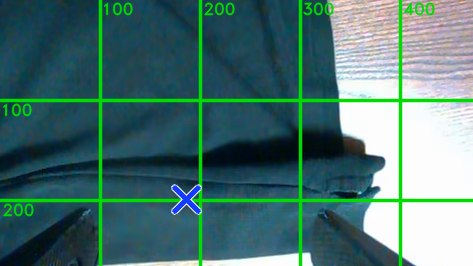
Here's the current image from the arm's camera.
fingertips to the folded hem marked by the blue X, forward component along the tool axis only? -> approx. 123 millimeters
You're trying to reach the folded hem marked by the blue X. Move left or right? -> left
